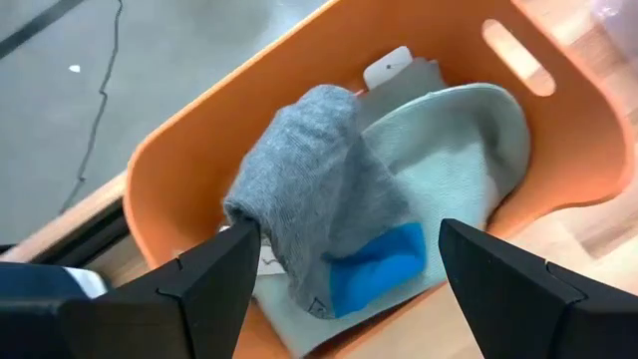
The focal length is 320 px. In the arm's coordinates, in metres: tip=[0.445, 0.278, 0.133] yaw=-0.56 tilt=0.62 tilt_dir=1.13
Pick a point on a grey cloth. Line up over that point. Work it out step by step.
Grey cloth: at (315, 187)
Where the gripper would land: (351, 246)
Offset right in the picture ~ -0.013 m
Offset up in the picture ~ 0.019 m
Picture right, in the arm's axes = (cos(yaw), sin(yaw)) = (cos(-0.56), sin(-0.56)) = (0.847, -0.531)
Picture up, in the arm's axes = (-sin(yaw), cos(yaw)) = (0.531, 0.847)
Move = offset right * picture right + offset up * picture up = -0.013 * (0.847, -0.531) + 0.019 * (0.531, 0.847) = (-0.001, 0.023) m
New position = tip + move = (0.445, 0.278) + (-0.001, 0.023) = (0.444, 0.301) m
Length of the move = sqrt((-0.001)**2 + 0.023**2) = 0.023 m
Already lined up (within 0.02 m)? 0.023 >= 0.02, so no
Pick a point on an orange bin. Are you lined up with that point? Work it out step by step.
Orange bin: at (186, 159)
Where the gripper would land: (351, 246)
Offset right in the picture ~ -0.082 m
Offset up in the picture ~ 0.044 m
Picture right, in the arm's axes = (cos(yaw), sin(yaw)) = (cos(-0.56), sin(-0.56)) = (0.847, -0.531)
Picture up, in the arm's axes = (-sin(yaw), cos(yaw)) = (0.531, 0.847)
Move = offset right * picture right + offset up * picture up = -0.082 * (0.847, -0.531) + 0.044 * (0.531, 0.847) = (-0.046, 0.081) m
New position = tip + move = (0.445, 0.278) + (-0.046, 0.081) = (0.399, 0.359) m
Length of the move = sqrt((-0.046)**2 + 0.081**2) = 0.093 m
Lined up (within 0.02 m)? 0.093 >= 0.02, so no
